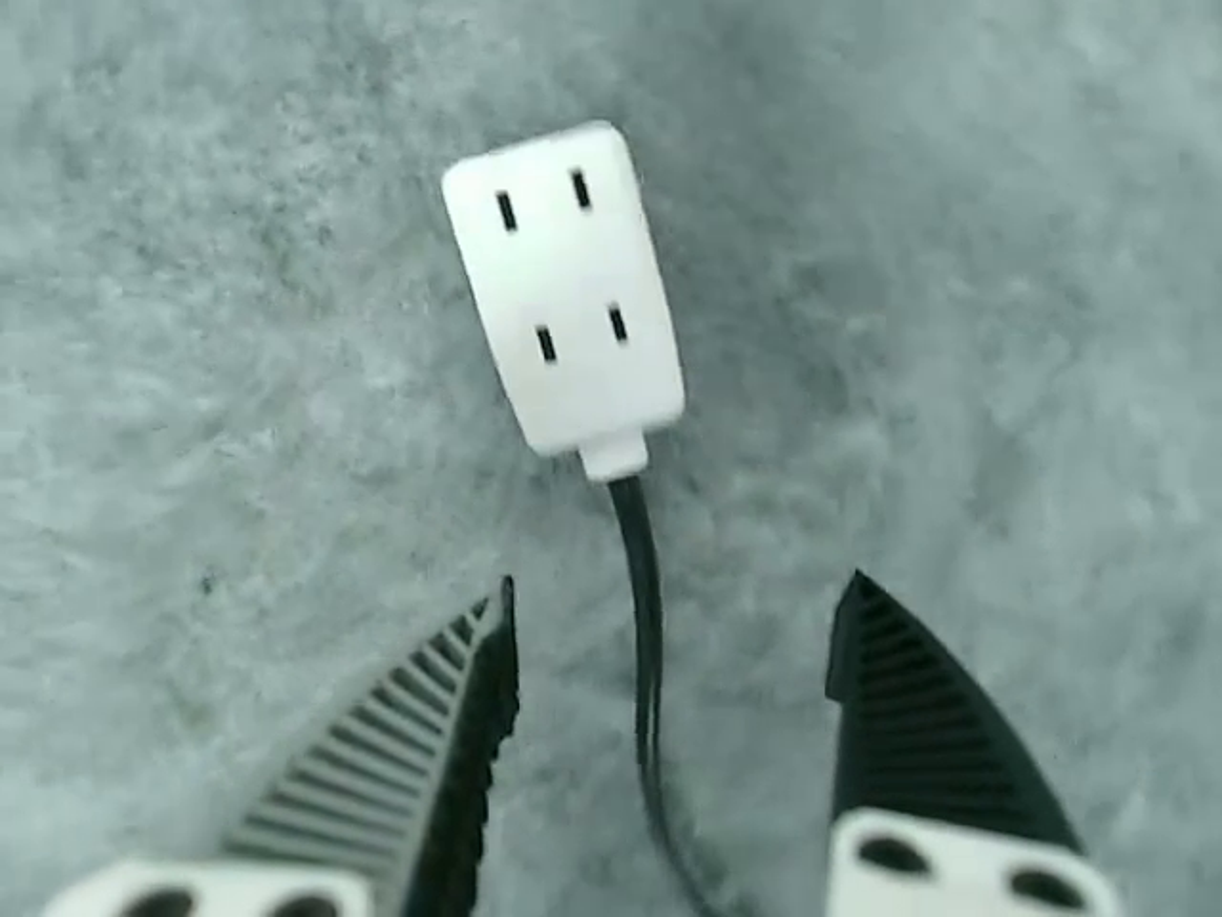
<question>What is the real-world size of the white outlet block at its longest (cm)? Digits only.</question>
<answer>5.1</answer>
<question>Set the gripper width for the white outlet block: how wide is it (cm)? Digits only.</question>
<answer>2.7</answer>
